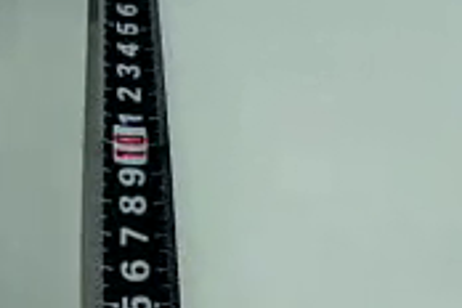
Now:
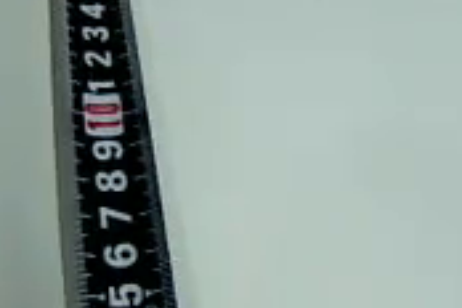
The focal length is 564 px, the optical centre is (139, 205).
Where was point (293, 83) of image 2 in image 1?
[298, 96]
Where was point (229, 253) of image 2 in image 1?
[229, 236]
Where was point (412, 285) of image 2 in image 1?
[391, 279]
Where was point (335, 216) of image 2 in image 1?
[326, 213]
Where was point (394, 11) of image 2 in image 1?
[395, 42]
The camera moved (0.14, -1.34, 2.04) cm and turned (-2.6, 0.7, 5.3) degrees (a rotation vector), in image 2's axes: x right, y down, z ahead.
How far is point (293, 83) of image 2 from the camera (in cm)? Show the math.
Same point in image 1: (298, 96)
Lens distortion: too large to triangulate
Depth ≈ 16.6 cm
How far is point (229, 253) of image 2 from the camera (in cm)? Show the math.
Same point in image 1: (229, 236)
Lens distortion: small
With the camera's turn undone = (229, 236) rotated by (2.6, -0.7, -5.3) degrees = (223, 202)
Parallax in y = 202 - 253 = -51 px
Pixels from centre = 202 - 205 = -3 px
Depth = (focal length * move down - pixels from centre * move ahead) / parallax = (564 * (-1.34) - (-3) * 2.04) / (-51) = (-755.76 - (-6.12)) / (-51) = -749.64 / (-51) = 14.7 cm
